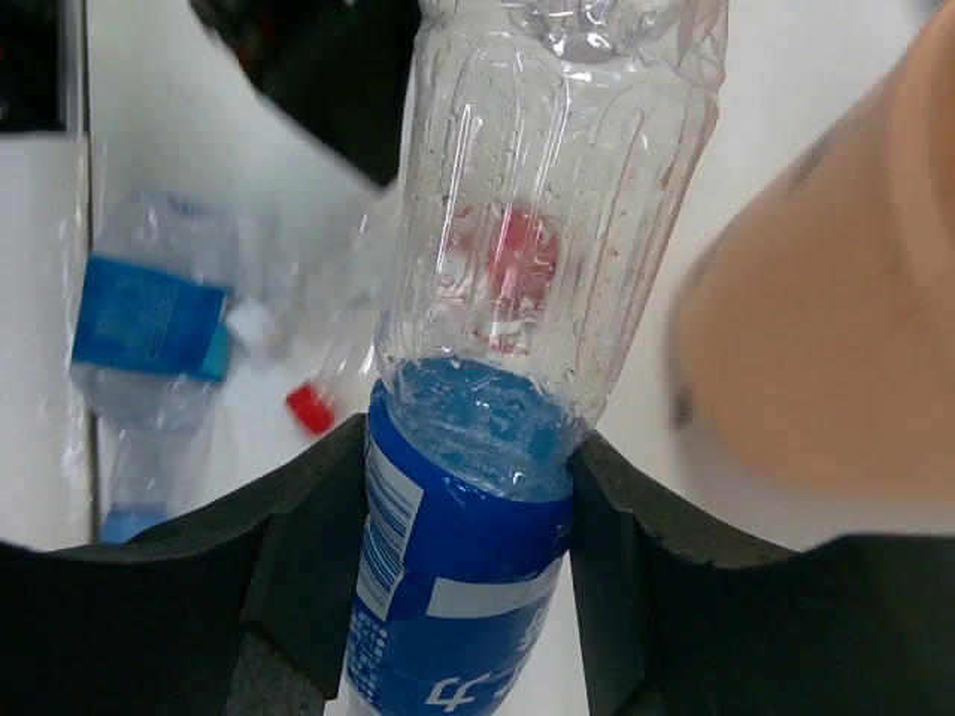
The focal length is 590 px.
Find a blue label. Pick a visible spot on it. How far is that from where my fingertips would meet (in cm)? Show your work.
Where the fingertips would meet: at (467, 429), depth ≈ 14.9 cm
Blue label: at (146, 319), depth ≈ 33.6 cm
Forward = object depth − fingertip depth = 33.6 − 14.9 = 18.7 cm
Right of the fingertips ≈ -19.3 cm
Down from the fingertips ≈ -3.9 cm
Total distance = √(forward² + right² + down²) = √(18.7² + (-19.3)² + (-3.9)²) = 27.2 cm
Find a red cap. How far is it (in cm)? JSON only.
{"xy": [317, 416], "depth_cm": 33.9}
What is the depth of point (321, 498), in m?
0.096
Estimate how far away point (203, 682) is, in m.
0.062
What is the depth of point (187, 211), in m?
0.354
